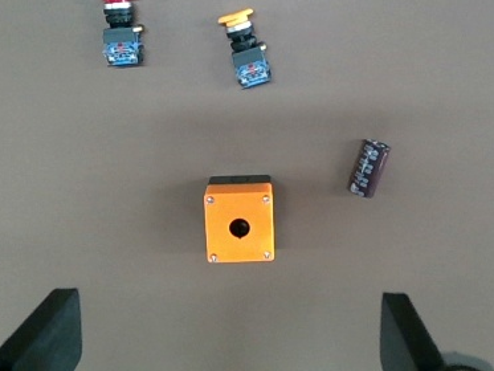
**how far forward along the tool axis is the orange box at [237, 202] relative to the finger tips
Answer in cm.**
Around 37.2 centimeters

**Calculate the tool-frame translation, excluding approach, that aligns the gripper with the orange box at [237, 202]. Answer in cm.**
1.9 centimeters left, 7.2 centimeters down

